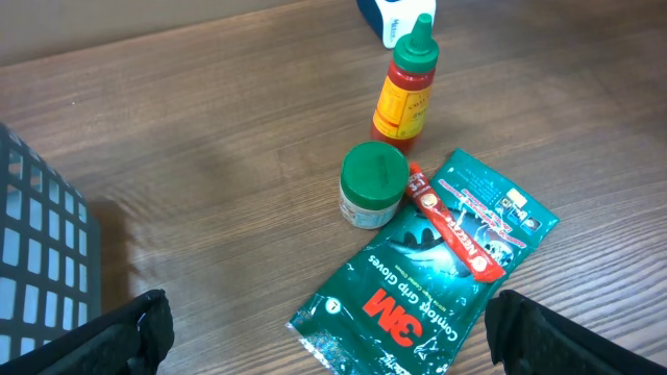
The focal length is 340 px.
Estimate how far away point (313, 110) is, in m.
0.465
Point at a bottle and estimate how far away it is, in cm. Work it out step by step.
Position in the image: (397, 125)
Edge pixels: (387, 74), (430, 88)
Size in the image = √((430 - 387)² + (88 - 74)²) = 45 px
Real size ≈ 4.4 cm
Depth = focal length × real size / size in the image = 340 × 4.4 / 45 = 33.2 cm
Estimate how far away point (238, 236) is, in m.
0.383
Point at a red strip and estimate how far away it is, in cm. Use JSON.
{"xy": [483, 266], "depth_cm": 34.7}
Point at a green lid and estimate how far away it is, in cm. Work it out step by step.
Position in the image: (373, 176)
Edge pixels: (341, 176), (408, 176)
Size in the image = 408 - 341 = 67 px
Real size ≈ 6.4 cm
Depth = focal length × real size / size in the image = 340 × 6.4 / 67 = 32.5 cm
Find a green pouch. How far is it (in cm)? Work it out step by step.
Position in the image: (386, 321)
Edge pixels: (381, 232), (473, 324)
Size in the image = √((473 - 381)² + (324 - 232)²) = 130 px
Real size ≈ 12.8 cm
Depth = focal length × real size / size in the image = 340 × 12.8 / 130 = 33.5 cm
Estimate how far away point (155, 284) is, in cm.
35.9
